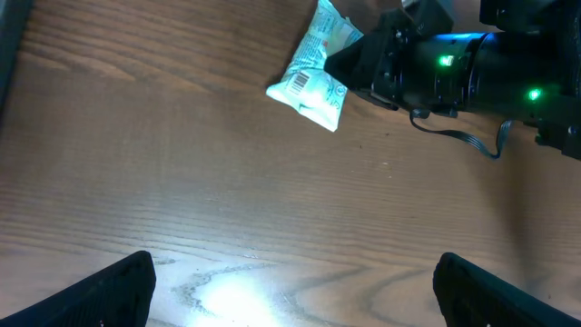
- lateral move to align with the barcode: Right 0.4 inches.
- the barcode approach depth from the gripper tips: 9.7 inches.
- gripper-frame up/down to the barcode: Up 0.6 inches.
